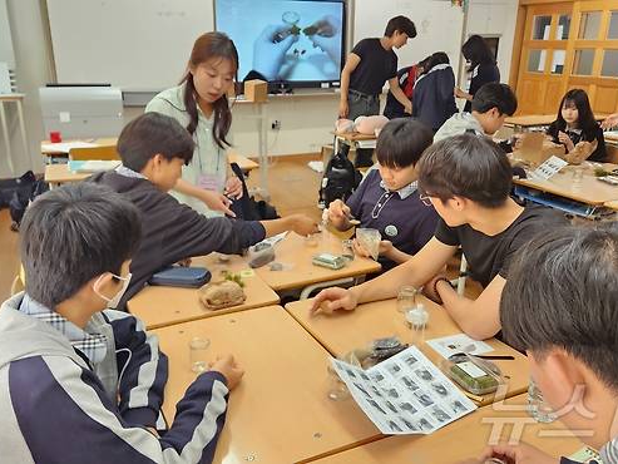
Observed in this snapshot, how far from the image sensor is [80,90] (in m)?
5.09

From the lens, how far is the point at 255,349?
1559 millimetres

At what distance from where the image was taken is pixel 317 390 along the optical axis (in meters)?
1.37

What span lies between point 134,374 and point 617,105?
8236 mm

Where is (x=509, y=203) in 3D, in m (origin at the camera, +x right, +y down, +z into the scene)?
(0.65, -0.09, 1.76)

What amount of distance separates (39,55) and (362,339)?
18.4 feet

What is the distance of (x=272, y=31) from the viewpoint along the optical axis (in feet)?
22.3

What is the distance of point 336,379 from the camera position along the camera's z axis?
1.38 metres

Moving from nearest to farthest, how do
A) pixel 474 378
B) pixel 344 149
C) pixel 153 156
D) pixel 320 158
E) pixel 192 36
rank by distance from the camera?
1. pixel 474 378
2. pixel 153 156
3. pixel 344 149
4. pixel 192 36
5. pixel 320 158

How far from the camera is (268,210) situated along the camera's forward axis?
3.52 m

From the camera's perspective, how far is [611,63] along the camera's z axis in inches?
303

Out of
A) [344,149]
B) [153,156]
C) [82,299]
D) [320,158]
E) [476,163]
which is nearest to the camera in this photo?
[82,299]

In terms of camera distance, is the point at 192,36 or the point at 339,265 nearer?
the point at 339,265

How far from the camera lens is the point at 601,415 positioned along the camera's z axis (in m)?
0.72

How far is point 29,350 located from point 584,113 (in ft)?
16.3

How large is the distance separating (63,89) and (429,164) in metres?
4.41

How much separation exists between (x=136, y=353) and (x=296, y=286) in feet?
2.70

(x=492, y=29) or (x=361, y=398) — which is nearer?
(x=361, y=398)

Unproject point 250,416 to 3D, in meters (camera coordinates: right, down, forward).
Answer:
(-0.14, 0.43, 1.27)

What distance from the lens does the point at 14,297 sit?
1068 millimetres

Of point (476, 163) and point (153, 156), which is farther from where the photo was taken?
point (153, 156)

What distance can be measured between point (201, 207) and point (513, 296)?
81.7 inches

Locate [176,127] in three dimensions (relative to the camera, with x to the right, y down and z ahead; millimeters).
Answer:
(-518, -408, 2104)
